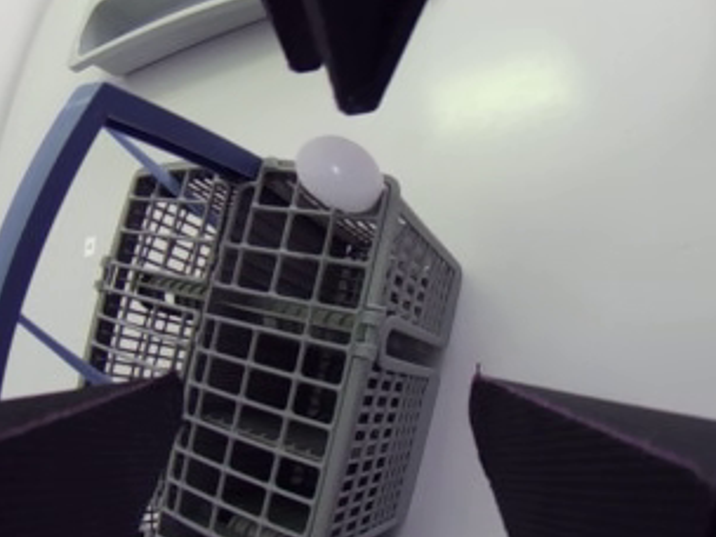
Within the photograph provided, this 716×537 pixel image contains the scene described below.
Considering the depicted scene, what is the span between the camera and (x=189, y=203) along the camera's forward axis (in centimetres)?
23.8

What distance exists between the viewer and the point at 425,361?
0.886 ft

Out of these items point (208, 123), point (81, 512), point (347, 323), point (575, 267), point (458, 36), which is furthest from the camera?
point (208, 123)

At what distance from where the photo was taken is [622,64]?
0.939ft

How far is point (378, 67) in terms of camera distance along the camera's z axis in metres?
0.129

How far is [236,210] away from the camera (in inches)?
8.68

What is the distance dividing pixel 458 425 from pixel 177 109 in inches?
13.73

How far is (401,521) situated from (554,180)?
0.686 ft

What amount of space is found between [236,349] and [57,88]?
20.87 inches

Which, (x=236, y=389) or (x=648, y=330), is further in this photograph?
(x=648, y=330)

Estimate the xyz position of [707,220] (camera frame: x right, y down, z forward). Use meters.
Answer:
(0.192, -0.025, 0.247)

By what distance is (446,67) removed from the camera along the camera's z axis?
33.7 cm

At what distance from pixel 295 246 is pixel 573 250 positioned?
0.157m

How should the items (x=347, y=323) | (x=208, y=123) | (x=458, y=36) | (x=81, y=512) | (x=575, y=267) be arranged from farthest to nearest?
(x=208, y=123) → (x=458, y=36) → (x=575, y=267) → (x=347, y=323) → (x=81, y=512)

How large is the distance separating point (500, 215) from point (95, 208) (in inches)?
14.25

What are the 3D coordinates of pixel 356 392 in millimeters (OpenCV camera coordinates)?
(0, 43, 182)

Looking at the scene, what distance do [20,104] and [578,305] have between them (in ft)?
2.292

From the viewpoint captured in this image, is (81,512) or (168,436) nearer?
(81,512)

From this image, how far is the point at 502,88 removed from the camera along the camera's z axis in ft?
1.040

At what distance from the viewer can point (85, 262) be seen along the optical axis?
44.0 cm

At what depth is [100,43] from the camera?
1.548 feet

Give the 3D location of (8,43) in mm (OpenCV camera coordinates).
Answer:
(-515, -330, 615)

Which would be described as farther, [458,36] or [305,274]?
[458,36]
